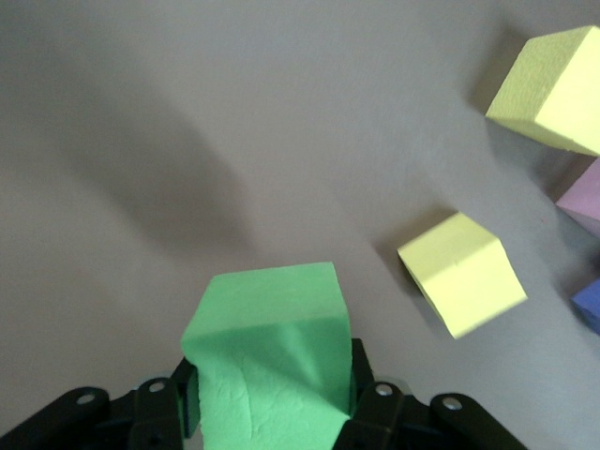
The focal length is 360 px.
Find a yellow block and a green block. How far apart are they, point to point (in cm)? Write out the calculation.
Yellow block: pixel (457, 262), depth ≈ 26.4 cm
Green block: pixel (267, 342), depth ≈ 12.2 cm
Gap across the image ≈ 12.5 cm
Depth gap = 26.4 - 12.2 = 14.2 cm
Straight-line distance = √(gap across the image² + depth gap²) = √(12.5² + 14.2²) = 18.9 cm
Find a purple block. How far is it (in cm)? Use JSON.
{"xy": [579, 202], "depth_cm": 29.6}
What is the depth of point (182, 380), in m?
0.122
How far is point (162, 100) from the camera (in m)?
0.261
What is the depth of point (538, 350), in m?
0.370
